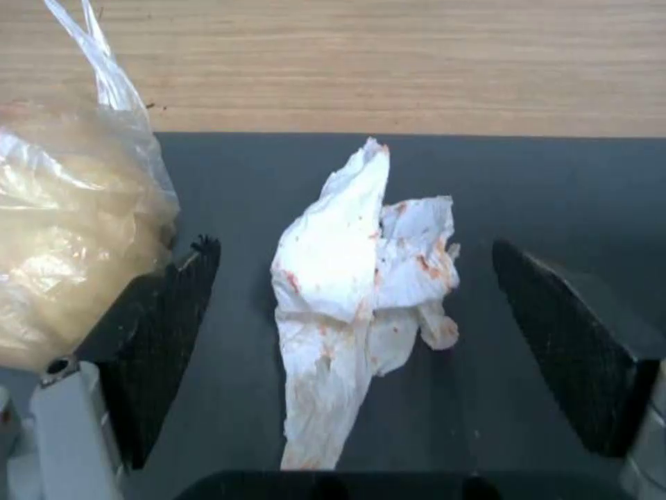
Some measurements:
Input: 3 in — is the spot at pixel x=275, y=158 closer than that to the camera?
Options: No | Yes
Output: No
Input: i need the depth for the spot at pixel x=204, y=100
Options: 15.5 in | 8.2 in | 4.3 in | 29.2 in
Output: 8.2 in
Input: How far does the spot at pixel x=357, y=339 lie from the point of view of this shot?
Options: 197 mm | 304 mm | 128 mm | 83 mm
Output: 128 mm
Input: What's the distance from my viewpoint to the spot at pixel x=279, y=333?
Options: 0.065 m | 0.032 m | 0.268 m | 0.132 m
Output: 0.132 m
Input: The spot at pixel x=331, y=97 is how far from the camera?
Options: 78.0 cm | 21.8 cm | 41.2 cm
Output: 21.8 cm
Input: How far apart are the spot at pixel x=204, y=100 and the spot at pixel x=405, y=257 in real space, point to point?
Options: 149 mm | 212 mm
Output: 149 mm
